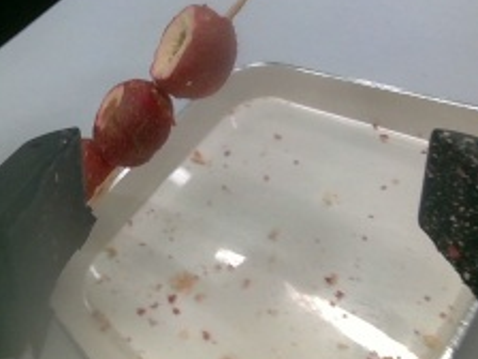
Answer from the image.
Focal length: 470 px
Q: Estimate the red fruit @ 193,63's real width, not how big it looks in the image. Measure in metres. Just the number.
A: 0.025
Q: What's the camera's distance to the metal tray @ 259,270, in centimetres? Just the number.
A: 17.2
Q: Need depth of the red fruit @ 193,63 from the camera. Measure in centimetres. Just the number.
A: 13.9
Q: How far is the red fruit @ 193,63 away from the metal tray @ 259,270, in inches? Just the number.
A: 3.3
